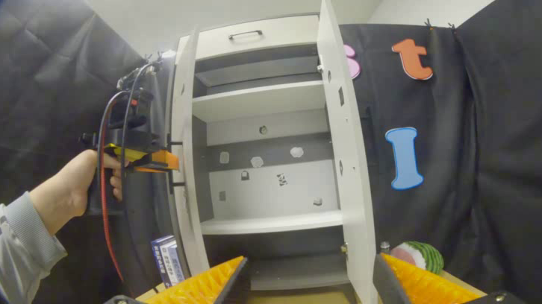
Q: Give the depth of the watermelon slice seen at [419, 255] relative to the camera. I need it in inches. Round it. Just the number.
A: 24
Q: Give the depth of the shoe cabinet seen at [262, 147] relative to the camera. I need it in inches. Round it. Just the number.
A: 35
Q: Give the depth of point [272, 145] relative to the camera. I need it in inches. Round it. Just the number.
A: 35
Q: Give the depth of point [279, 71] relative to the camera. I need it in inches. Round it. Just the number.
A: 33
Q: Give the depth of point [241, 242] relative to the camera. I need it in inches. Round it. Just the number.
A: 35
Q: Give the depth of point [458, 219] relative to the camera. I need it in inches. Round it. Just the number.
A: 33
